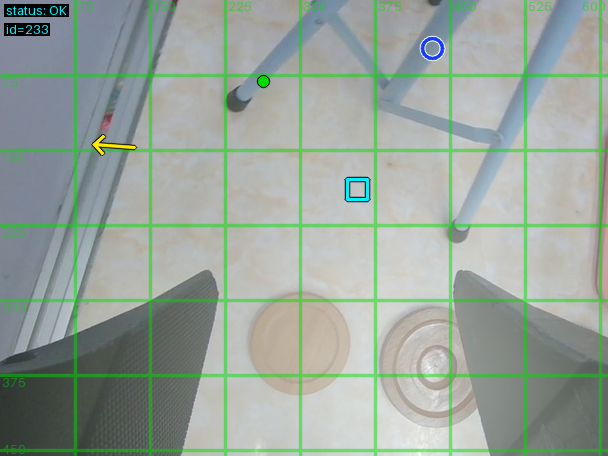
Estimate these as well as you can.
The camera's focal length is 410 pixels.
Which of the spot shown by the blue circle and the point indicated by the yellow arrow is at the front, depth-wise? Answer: Looks like the spot shown by the blue circle.
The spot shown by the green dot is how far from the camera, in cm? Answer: Depth: 33.9 cm.
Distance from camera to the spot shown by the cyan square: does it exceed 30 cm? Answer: yes
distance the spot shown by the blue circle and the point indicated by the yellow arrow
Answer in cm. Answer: It's about 33.6 cm.
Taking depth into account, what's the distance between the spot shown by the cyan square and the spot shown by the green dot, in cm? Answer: Around 13.3 cm.
